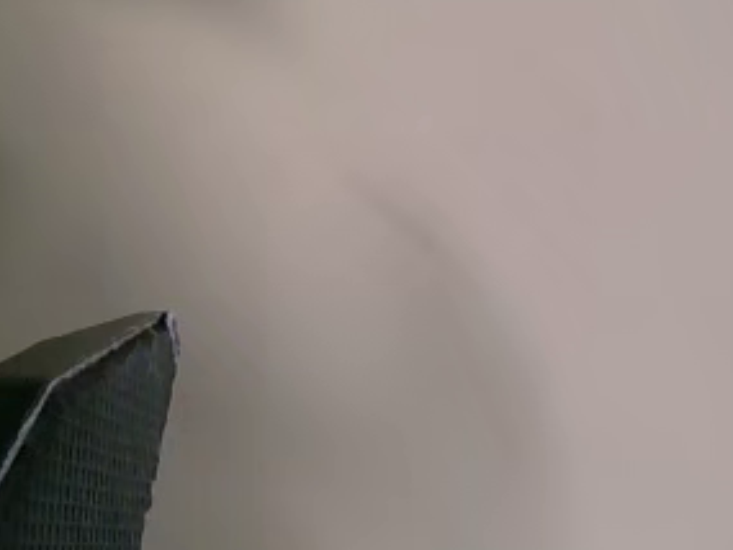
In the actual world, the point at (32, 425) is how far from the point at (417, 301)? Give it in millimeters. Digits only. 95
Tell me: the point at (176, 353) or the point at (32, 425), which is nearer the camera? point at (32, 425)
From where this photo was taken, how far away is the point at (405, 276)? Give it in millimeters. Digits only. 161
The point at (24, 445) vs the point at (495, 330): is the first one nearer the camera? Yes.
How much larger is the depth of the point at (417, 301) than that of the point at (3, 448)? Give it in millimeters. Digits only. 93
